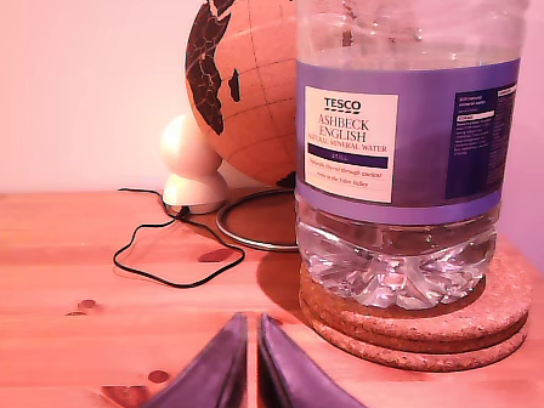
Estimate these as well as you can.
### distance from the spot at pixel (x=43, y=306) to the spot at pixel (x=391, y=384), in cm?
Around 31.3 cm, point to point.

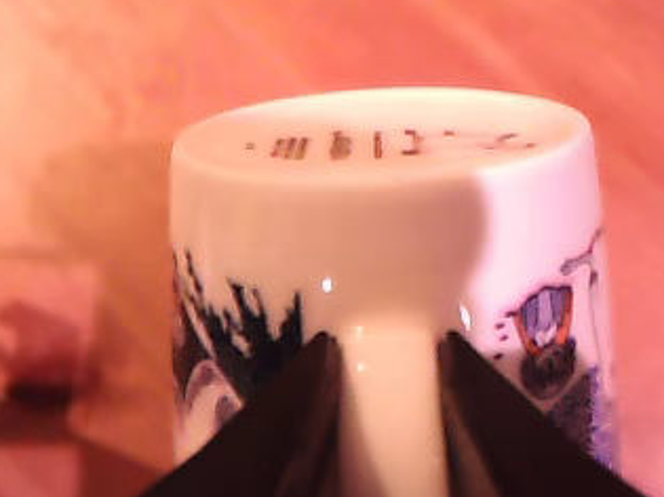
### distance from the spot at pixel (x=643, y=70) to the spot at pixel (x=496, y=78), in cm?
Around 4.8 cm, point to point.

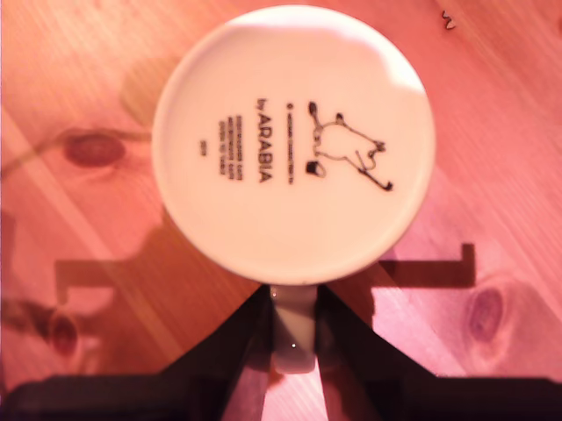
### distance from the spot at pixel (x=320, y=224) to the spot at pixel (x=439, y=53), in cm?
Around 12.6 cm, point to point.

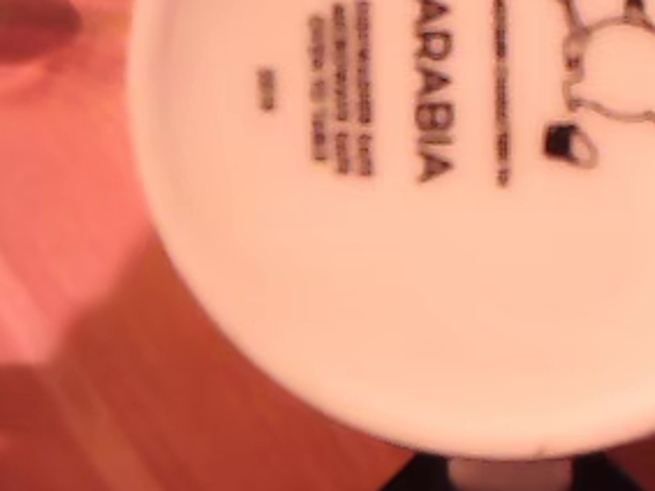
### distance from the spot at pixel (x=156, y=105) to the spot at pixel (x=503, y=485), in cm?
Around 5.2 cm, point to point.

